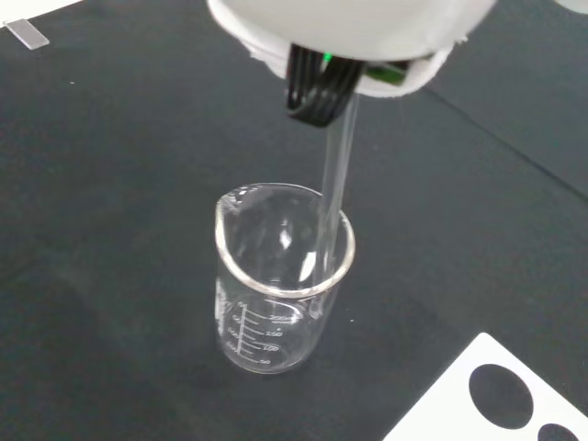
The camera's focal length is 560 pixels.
Q: Estimate how far from the lens the spot at column 507, row 155 is. I need it in m.
A: Roughly 0.482 metres from the viewpoint.
Q: Please compare the spot at column 20, row 391 and the spot at column 449, row 252 and say which is nearer to the camera.
A: The closer one is the spot at column 20, row 391.
Q: How far away from the viewer does the spot at column 223, row 306 sit, in m?
A: Its depth is about 0.298 metres.
Q: What's the depth to the spot at column 29, row 415, in m?
A: It's roughly 0.297 metres from the lens.
Q: So how far away from us is the spot at column 257, row 220 in this picture, in m?
A: Around 0.303 metres.
Q: what depth is the spot at column 558, row 413 at
I need it in m.
A: Close to 0.251 metres.
